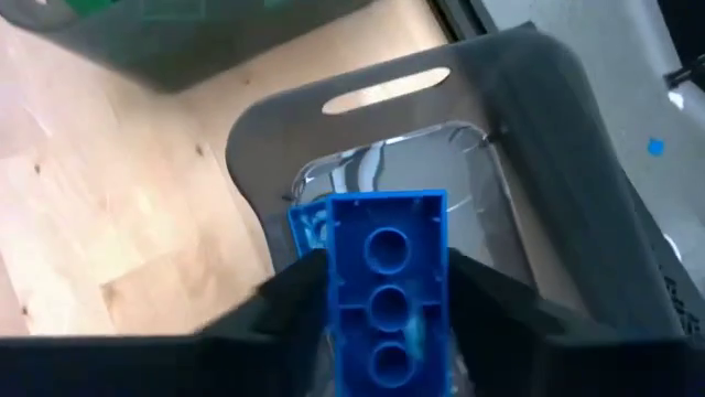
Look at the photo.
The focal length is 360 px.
Prompt: camera to the blue brick @ (386, 289) distance pls
(in millimetres)
Response: 95

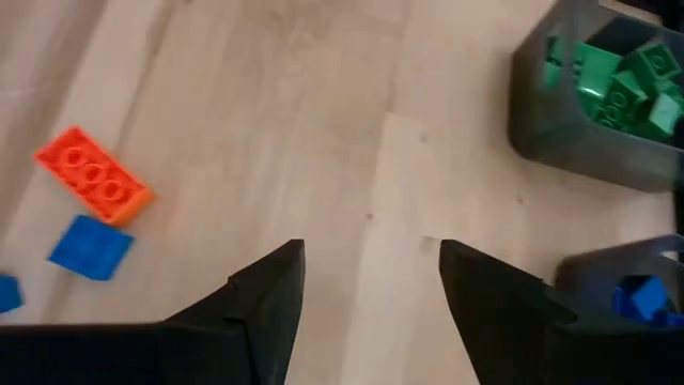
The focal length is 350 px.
Prompt: camera to the orange-red brick distance pls
(in millimetres)
Response: 225

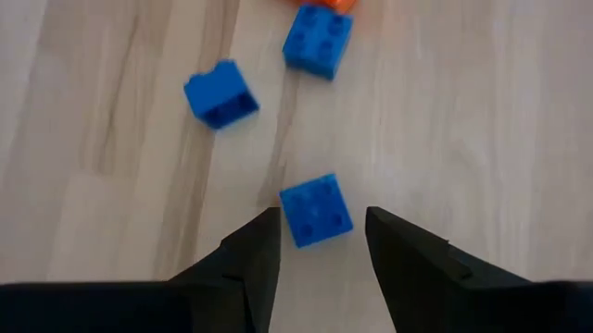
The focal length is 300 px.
Prompt: camera to the blue block @ (315, 212) distance pls
(in millimetres)
Response: 154

